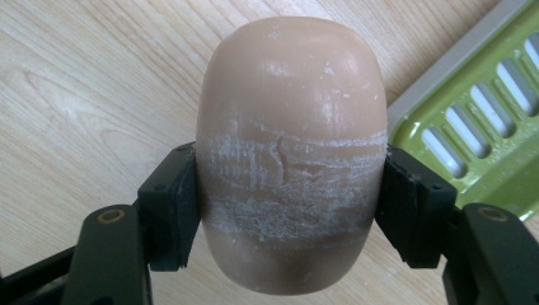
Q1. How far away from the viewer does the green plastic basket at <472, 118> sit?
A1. 160 millimetres

